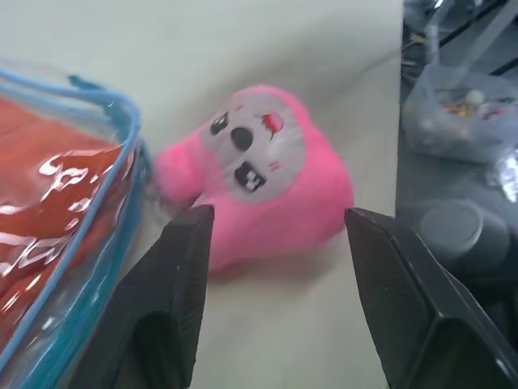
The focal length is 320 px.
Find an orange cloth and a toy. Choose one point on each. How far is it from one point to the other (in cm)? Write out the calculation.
Orange cloth: pixel (54, 166), depth ≈ 16.5 cm
Toy: pixel (260, 162), depth ≈ 15.1 cm
Offset across the image ≈ 10.7 cm
Depth offset = 16.5 − 15.1 = 1.4 cm
Total distance = √(offset across the image² + depth offset²) = √(10.7² + 1.4²) = 10.8 cm
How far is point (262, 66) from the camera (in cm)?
26.4
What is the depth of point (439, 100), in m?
1.017
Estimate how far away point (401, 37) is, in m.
0.304
